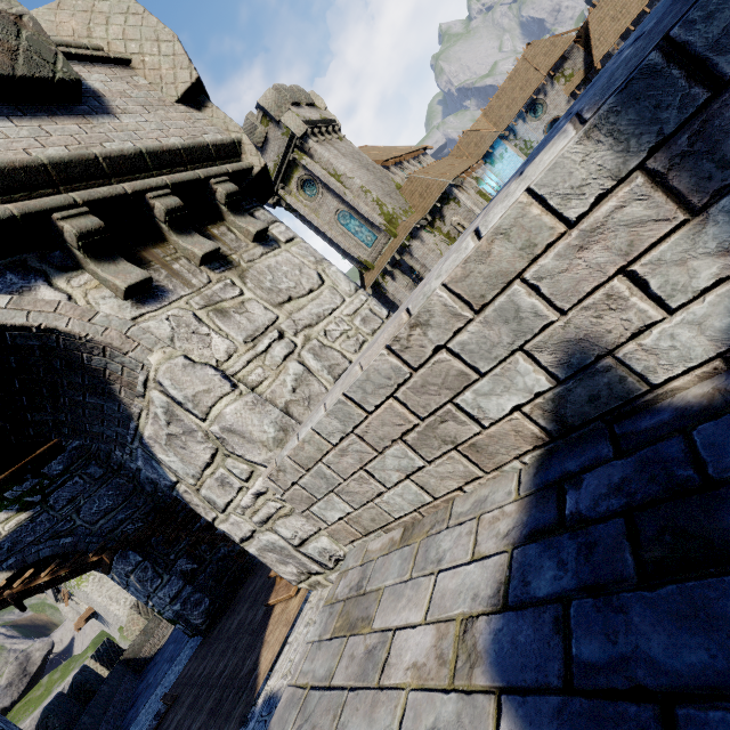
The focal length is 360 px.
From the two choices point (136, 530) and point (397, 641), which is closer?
point (397, 641)

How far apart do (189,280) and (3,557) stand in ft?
27.4

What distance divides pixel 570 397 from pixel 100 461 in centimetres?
1124

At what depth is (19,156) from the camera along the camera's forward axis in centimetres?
328

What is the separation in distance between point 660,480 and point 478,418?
787 millimetres

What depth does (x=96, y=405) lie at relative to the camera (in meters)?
3.88

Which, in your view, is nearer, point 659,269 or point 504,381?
point 659,269

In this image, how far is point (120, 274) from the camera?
11.5 feet

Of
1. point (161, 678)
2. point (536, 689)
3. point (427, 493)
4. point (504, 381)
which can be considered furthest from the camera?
point (161, 678)

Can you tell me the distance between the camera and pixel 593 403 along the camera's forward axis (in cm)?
162

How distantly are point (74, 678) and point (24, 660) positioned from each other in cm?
7718

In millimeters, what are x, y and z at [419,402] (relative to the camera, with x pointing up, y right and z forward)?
(-204, 298, 2010)

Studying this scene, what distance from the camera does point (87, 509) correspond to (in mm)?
8828

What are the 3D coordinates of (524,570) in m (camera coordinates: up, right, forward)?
(-0.84, 0.65, 1.48)

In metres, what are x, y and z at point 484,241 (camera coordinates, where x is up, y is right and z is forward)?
(0.49, 0.47, 1.43)

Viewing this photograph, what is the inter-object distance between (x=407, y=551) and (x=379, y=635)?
0.51m

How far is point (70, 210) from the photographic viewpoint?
3.36m

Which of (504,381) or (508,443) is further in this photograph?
(508,443)

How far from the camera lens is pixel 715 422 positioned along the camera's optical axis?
4.04ft

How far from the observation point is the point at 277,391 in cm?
384

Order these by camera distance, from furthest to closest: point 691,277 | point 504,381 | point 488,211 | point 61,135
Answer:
1. point 61,135
2. point 504,381
3. point 488,211
4. point 691,277

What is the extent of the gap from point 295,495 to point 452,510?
4.64 feet

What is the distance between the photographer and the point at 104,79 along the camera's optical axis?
15.2ft
